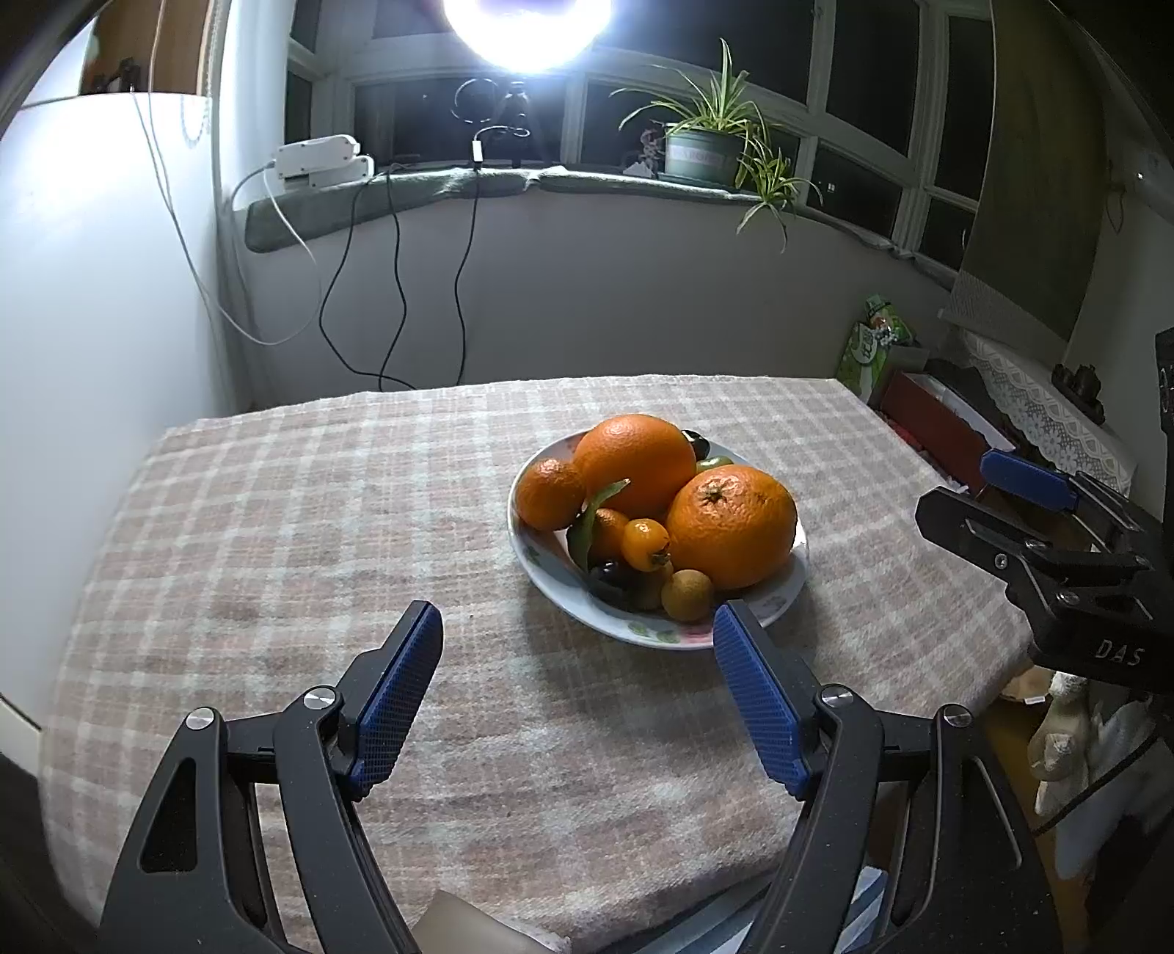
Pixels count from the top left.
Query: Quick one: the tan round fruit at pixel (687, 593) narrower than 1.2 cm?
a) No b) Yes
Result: a
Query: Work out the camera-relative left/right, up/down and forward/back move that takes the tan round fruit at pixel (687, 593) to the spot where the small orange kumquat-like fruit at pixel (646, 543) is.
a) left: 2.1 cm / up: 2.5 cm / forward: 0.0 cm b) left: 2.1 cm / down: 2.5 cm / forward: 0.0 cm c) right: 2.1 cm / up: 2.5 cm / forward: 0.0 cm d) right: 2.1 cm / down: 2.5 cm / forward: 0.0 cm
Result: a
